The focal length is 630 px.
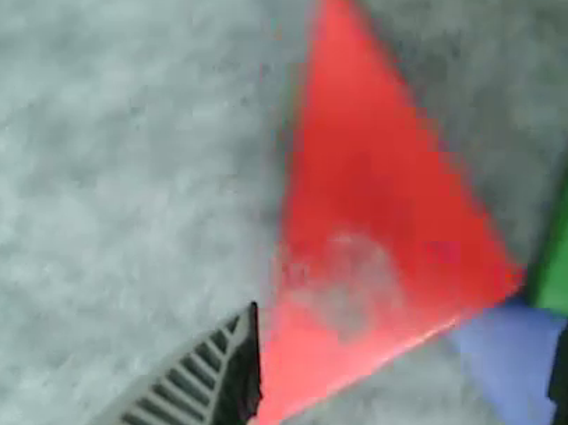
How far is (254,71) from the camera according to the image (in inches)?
5.23

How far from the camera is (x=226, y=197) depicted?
5.47 inches

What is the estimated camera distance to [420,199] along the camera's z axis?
0.437 feet

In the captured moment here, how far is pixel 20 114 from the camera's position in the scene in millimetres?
141

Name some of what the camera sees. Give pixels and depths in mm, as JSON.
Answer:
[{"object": "red triangle", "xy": [362, 257], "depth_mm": 137}]

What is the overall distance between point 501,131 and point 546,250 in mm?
28

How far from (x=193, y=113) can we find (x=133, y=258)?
3.6 centimetres

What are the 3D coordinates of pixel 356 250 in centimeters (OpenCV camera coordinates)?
(1.6, 0.8, 13.7)

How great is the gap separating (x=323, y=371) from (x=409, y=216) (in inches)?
1.63

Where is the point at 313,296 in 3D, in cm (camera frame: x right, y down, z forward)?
(0.7, 1.9, 14.1)

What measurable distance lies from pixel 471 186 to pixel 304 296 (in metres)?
0.04

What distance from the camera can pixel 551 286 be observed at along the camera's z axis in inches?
5.17

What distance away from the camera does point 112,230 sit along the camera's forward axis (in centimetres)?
14.4

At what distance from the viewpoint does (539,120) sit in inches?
5.02

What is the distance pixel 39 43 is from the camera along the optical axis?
0.14 m
